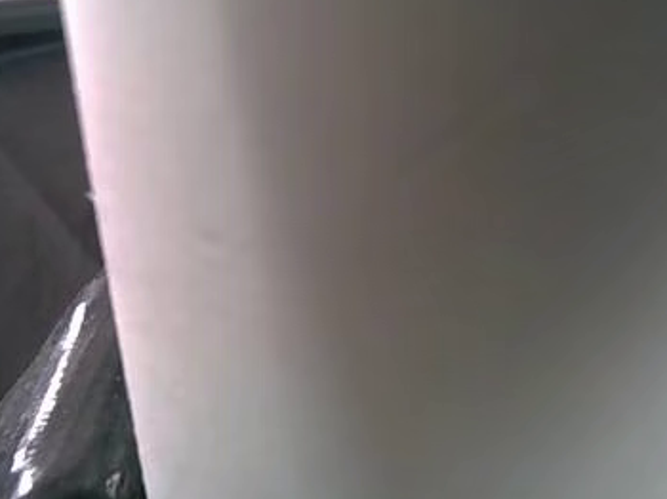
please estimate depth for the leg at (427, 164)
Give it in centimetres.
It's roughly 4.6 cm from the lens.
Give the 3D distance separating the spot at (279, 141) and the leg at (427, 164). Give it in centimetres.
Close to 0.9 cm.
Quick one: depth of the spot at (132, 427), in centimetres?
Roughly 6.1 cm from the viewpoint.
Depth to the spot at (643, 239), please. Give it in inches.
Maybe 2.0 in.
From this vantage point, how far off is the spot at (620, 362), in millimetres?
Its depth is about 56 mm.
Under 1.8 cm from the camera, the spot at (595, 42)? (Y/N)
N.
